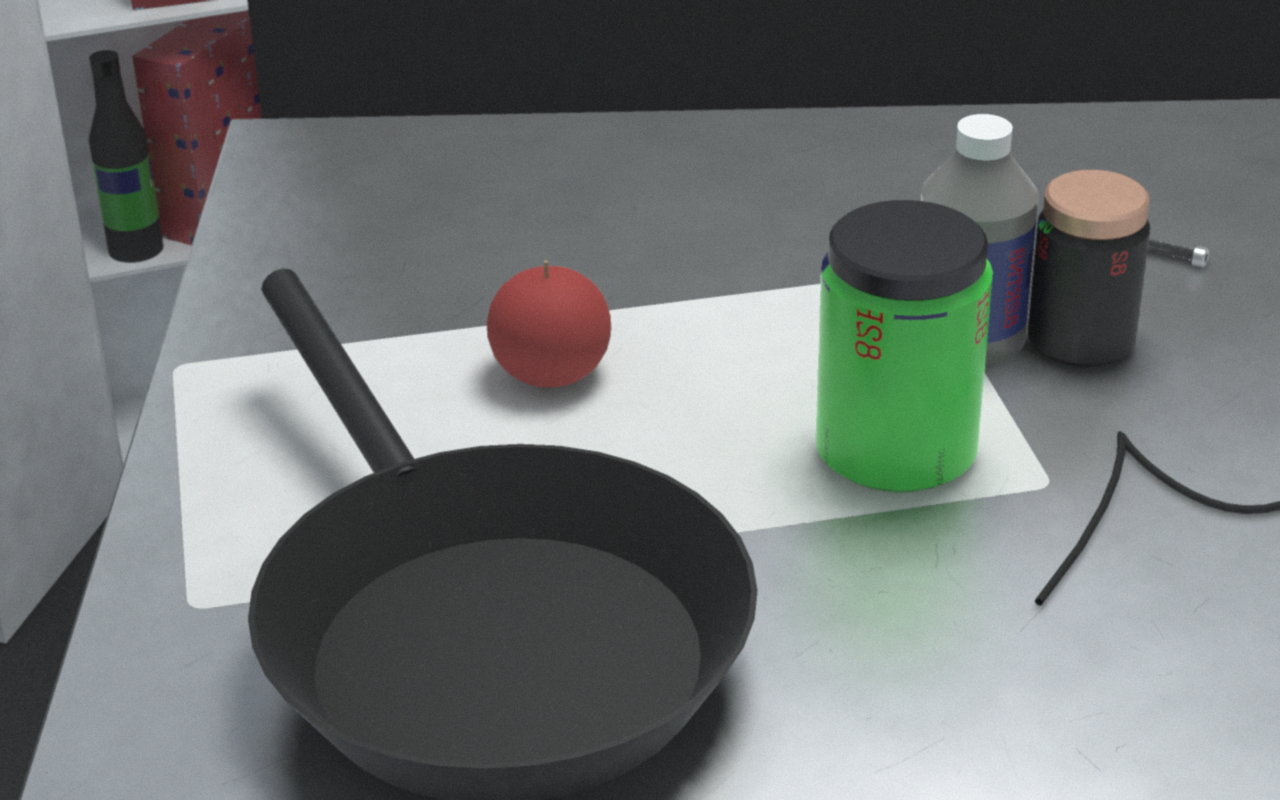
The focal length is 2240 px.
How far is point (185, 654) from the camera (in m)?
1.09
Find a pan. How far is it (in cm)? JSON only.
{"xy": [493, 603], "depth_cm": 111.3}
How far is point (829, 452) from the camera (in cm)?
119.5
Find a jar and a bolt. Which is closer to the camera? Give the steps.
Jar: at (902, 345), depth ≈ 113.1 cm
Bolt: at (1181, 252), depth ≈ 137.6 cm
Compare the depths: 113.1 < 137.6
Answer: jar
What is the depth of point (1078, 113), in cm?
154.8
